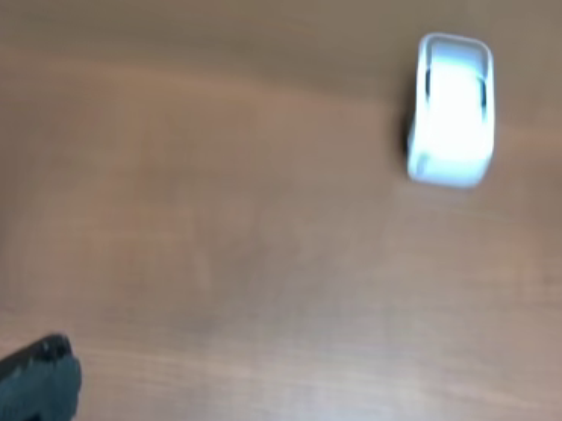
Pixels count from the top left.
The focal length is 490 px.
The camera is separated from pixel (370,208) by 20.2 in.
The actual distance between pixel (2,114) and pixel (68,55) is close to 4.6 in.
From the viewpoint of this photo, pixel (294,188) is 20.5 in away.
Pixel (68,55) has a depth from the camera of 24.2 in.
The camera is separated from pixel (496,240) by 19.8 in.
